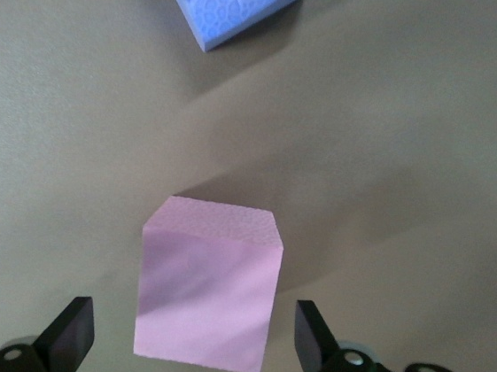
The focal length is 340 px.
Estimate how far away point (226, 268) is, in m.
0.141
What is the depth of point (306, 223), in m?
0.207
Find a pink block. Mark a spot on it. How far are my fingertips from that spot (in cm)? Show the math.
Where the fingertips would meet: at (194, 316), depth ~ 16.4 cm
Pink block: at (212, 258), depth ~ 14.1 cm
Forward = object depth - fingertip depth = 14.1 - 16.4 = -2.3 cm
Right of the fingertips ~ 0.9 cm
Down from the fingertips ~ -3.3 cm
Distance = sqrt(forward**2 + right**2 + down**2) = sqrt((-2.3)**2 + 0.9**2 + (-3.3)**2) = 4.1 cm
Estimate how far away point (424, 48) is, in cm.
17.7
